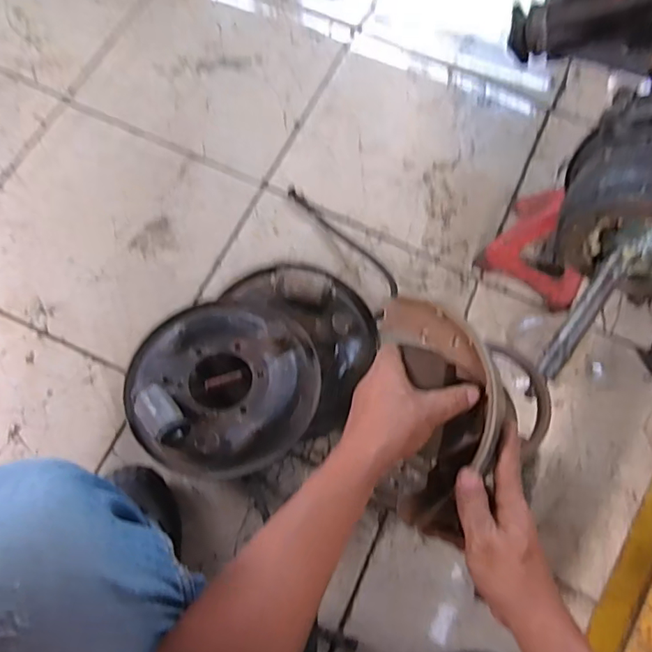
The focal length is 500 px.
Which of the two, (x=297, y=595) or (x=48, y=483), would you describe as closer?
(x=48, y=483)

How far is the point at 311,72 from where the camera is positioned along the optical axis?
1.04 meters

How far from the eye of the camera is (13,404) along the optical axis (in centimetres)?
70.6

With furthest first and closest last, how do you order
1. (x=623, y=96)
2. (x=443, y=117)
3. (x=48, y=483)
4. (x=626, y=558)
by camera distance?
1. (x=443, y=117)
2. (x=626, y=558)
3. (x=623, y=96)
4. (x=48, y=483)

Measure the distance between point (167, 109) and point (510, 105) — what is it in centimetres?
64.8

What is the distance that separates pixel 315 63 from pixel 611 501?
0.93 metres

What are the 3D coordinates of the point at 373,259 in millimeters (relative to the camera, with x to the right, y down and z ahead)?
(73, -103, 883)

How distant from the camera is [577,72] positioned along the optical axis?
1117 mm

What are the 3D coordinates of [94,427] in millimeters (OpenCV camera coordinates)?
(-350, 155, 709)

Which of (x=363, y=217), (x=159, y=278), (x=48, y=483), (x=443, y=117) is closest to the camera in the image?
(x=48, y=483)

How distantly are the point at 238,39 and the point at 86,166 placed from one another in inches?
15.60

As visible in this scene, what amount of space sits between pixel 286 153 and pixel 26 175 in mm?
459

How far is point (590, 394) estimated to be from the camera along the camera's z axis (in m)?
0.84

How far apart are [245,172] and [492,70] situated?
56.6cm

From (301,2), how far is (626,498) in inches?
42.60

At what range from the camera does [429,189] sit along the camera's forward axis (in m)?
0.96

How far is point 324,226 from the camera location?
2.958 feet

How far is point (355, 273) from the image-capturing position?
2.864ft

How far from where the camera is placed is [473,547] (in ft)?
1.23

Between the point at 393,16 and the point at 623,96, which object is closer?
the point at 623,96

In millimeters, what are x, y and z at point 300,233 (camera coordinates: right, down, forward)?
(-51, -150, 892)

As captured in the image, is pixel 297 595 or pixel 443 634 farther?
pixel 443 634

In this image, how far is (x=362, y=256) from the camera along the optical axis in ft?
2.91
